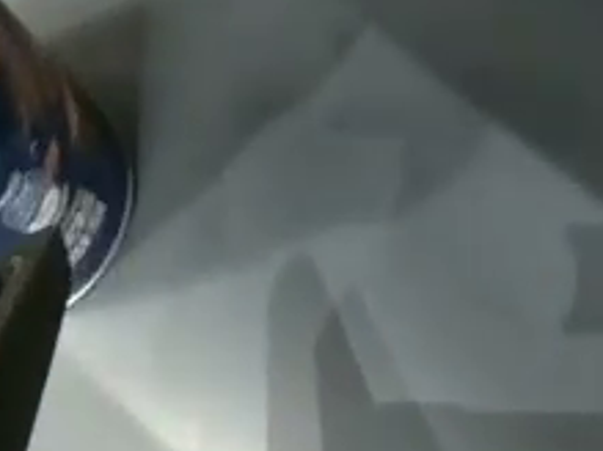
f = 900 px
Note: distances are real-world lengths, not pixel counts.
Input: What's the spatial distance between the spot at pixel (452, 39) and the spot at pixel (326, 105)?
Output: 1.5 inches
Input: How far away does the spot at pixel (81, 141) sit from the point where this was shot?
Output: 7.8 inches
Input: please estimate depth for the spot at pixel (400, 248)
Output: 8.6 inches
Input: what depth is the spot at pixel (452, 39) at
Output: 9.3 inches
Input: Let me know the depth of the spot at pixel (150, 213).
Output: 9.1 inches
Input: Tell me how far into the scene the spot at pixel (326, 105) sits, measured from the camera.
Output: 9.2 inches
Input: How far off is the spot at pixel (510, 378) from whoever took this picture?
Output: 8.1 inches
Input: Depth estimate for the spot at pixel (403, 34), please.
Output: 9.4 inches
